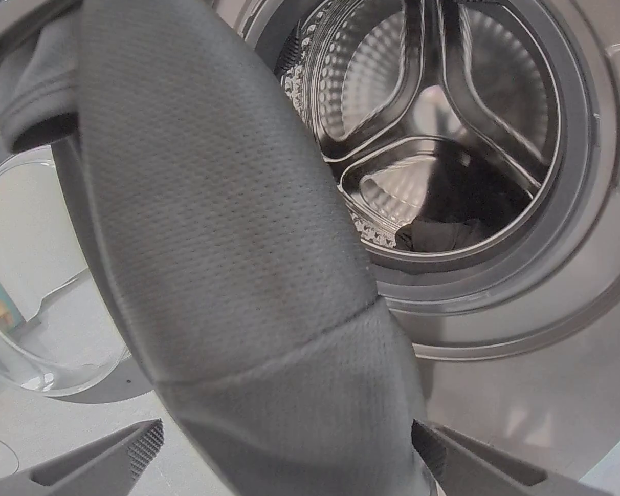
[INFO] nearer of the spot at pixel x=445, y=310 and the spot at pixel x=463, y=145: The spot at pixel x=445, y=310.
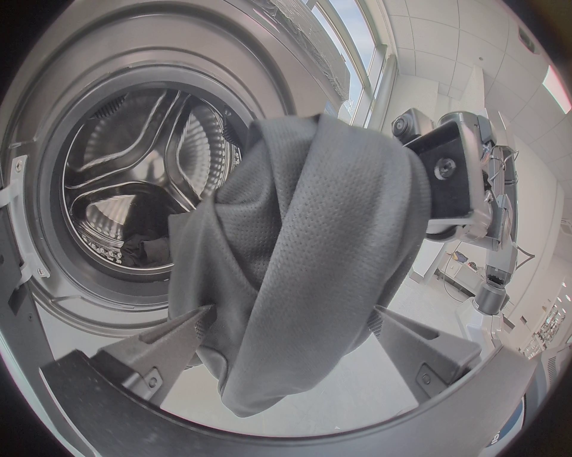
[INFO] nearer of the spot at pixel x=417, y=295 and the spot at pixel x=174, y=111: The spot at pixel x=174, y=111.
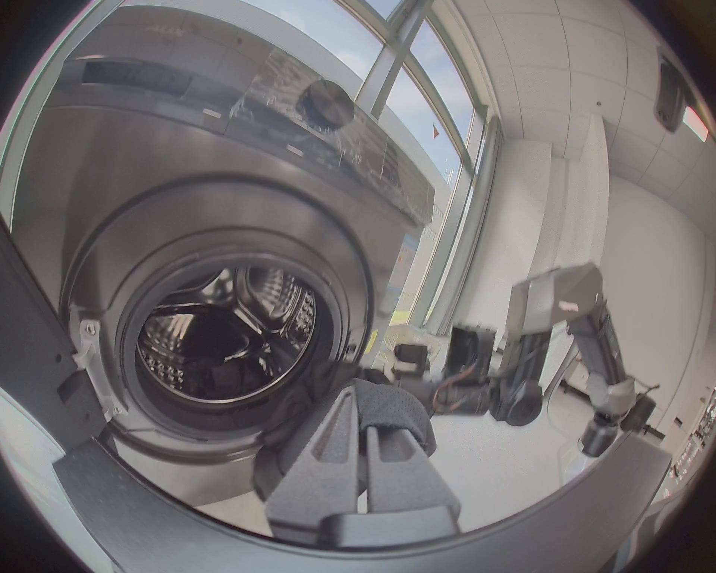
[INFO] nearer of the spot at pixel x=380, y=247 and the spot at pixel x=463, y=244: The spot at pixel x=380, y=247.
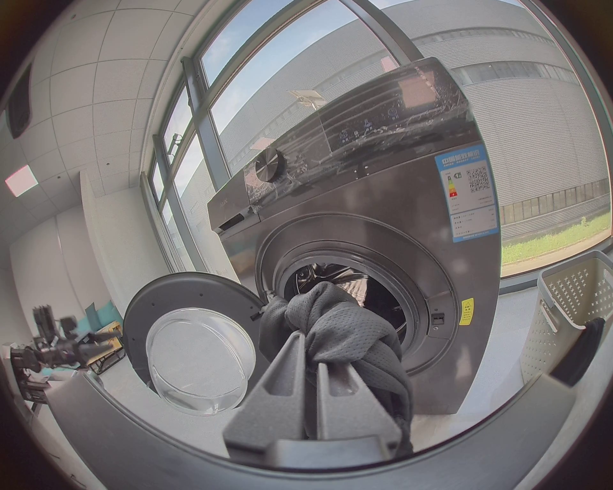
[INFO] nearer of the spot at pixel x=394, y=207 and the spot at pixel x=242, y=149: The spot at pixel x=394, y=207.
